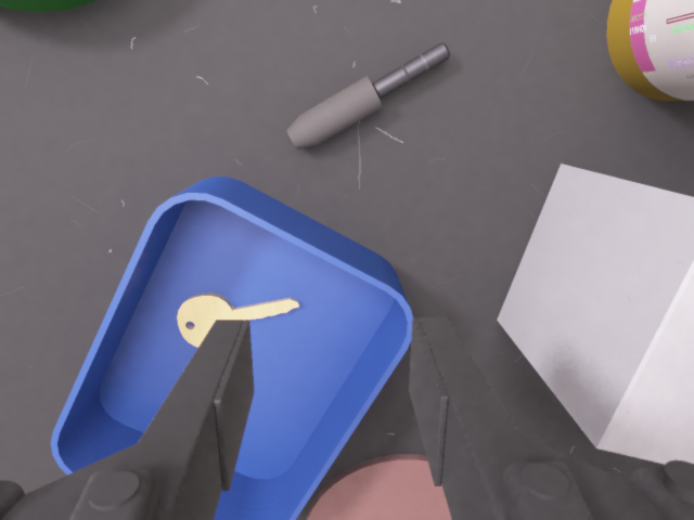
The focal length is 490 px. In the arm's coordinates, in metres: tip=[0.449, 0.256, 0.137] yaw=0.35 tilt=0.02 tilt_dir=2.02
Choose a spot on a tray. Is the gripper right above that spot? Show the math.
Tray: at (292, 349)
Spot straight below the gripper: (331, 222)
Offset right in the image ≈ -0.017 m
Offset up in the image ≈ -0.056 m
Image right, in the arm's axes = (cos(yaw), sin(yaw)) = (cos(0.35), sin(0.35)) = (0.939, 0.343)
Image up, in the arm's axes = (-sin(yaw), cos(yaw)) = (-0.343, 0.939)
Move = offset right · image right + offset up · image up = -0.017 · (0.939, 0.343) + (-0.056) · (-0.343, 0.939) = (0.003, -0.058) m
Target = tip + move = (0.449, 0.256) + (0.003, -0.058) = (0.452, 0.198) m
Length of the move = √(0.003² + (-0.058)²) = 0.058 m
Lined up (within 0.02 m)? 0.058 ≥ 0.02, so no
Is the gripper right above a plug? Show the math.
Plug: at (359, 101)
Spot straight below the gripper: (331, 222)
Offset right in the image ≈ 0.010 m
Offset up in the image ≈ 0.048 m
Image right, in the arm's axes = (cos(yaw), sin(yaw)) = (cos(0.35), sin(0.35)) = (0.939, 0.343)
Image up, in the arm's axes = (-sin(yaw), cos(yaw)) = (-0.343, 0.939)
Move = offset right · image right + offset up · image up = 0.010 · (0.939, 0.343) + 0.048 · (-0.343, 0.939) = (-0.007, 0.049) m
Target = tip + move = (0.449, 0.256) + (-0.007, 0.049) = (0.442, 0.305) m
Length of the move = √((-0.007)² + 0.049²) = 0.049 m
Lined up (within 0.02 m)? 0.049 ≥ 0.02, so no
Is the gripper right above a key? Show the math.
Key: at (222, 308)
Spot straight below the gripper: (331, 222)
Offset right in the image ≈ -0.046 m
Offset up in the image ≈ -0.034 m
Image right, in the arm's axes = (cos(yaw), sin(yaw)) = (cos(0.35), sin(0.35)) = (0.939, 0.343)
Image up, in the arm's axes = (-sin(yaw), cos(yaw)) = (-0.343, 0.939)
Move = offset right · image right + offset up · image up = -0.046 · (0.939, 0.343) + (-0.034) · (-0.343, 0.939) = (-0.032, -0.048) m
Target = tip + move = (0.449, 0.256) + (-0.032, -0.048) = (0.417, 0.208) m
Length of the move = √((-0.032)² + (-0.048)²) = 0.058 m
Lined up (within 0.02 m)? 0.058 ≥ 0.02, so no
